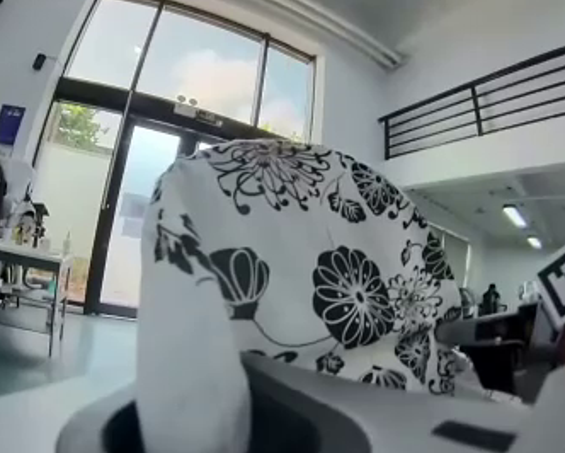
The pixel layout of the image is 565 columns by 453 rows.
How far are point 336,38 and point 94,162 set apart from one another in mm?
4009

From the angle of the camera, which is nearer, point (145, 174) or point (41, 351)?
point (41, 351)

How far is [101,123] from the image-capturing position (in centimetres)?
228.1

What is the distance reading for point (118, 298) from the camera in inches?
94.09

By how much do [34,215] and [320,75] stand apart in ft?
13.597

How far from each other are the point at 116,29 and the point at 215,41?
135.0cm

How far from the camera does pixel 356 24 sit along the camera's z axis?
351.7cm

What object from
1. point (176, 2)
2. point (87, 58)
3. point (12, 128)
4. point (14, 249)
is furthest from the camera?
point (176, 2)

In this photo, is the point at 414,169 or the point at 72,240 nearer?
the point at 72,240

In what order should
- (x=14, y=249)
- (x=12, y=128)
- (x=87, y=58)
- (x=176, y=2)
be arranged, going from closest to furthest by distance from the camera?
(x=14, y=249) < (x=12, y=128) < (x=87, y=58) < (x=176, y=2)

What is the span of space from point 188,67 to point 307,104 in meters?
1.842

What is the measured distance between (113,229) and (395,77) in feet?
16.191

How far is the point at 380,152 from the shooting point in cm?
418.9

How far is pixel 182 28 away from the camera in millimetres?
2800

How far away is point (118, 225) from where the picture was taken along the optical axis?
2403mm

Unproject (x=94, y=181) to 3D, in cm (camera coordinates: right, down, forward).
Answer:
(-199.1, -50.8, 225.1)

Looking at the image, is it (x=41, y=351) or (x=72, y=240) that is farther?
(x=72, y=240)

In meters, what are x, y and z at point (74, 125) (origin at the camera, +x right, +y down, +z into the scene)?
(-2.226, -1.170, 2.107)

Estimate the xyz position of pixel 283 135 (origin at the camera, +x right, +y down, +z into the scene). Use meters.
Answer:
(0.046, -1.285, 3.594)

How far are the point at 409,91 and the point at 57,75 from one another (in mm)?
4918

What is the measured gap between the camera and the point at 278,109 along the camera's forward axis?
3565 mm

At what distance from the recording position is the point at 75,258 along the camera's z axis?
6.984 ft

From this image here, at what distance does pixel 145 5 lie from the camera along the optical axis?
2.498 m
